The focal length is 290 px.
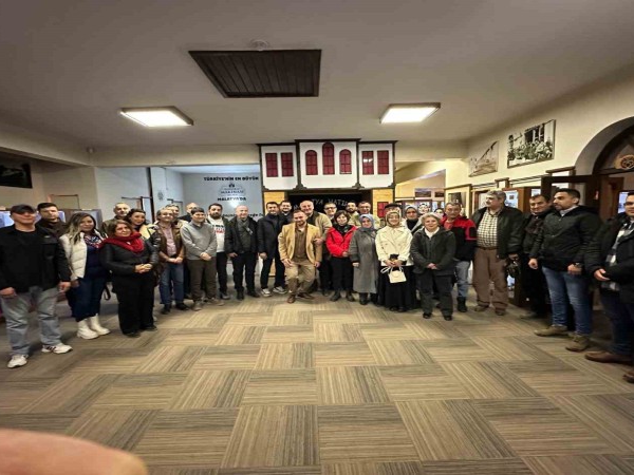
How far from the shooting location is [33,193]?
635cm

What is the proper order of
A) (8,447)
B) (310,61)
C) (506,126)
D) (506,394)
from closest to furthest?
1. (8,447)
2. (506,394)
3. (310,61)
4. (506,126)

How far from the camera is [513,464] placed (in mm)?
1758

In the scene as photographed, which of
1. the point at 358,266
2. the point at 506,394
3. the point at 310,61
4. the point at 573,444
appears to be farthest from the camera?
the point at 358,266

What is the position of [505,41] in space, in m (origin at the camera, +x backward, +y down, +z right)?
(-2.69, -1.78, 1.71)

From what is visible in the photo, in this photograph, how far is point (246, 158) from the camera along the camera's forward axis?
6.65m

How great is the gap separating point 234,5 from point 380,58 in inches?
58.3

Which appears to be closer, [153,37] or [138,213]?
[153,37]

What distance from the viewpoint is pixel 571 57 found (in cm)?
300

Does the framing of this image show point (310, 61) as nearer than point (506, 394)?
No

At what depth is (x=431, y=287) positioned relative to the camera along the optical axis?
400cm

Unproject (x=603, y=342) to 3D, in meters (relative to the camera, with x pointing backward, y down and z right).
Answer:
(-3.19, 1.13, 3.07)

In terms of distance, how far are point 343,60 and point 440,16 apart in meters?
0.95

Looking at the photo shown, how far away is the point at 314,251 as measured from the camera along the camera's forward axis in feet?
15.6

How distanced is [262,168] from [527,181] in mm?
5026

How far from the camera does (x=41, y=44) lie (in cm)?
255

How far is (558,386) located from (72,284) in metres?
4.91

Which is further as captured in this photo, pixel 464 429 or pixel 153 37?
pixel 153 37

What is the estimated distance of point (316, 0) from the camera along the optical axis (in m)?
2.12

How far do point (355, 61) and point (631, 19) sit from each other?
223 cm

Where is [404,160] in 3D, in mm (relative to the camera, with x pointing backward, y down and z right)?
(-6893, -1787, 2026)

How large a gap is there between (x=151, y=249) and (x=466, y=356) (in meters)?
3.77

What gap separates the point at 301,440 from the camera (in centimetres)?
195
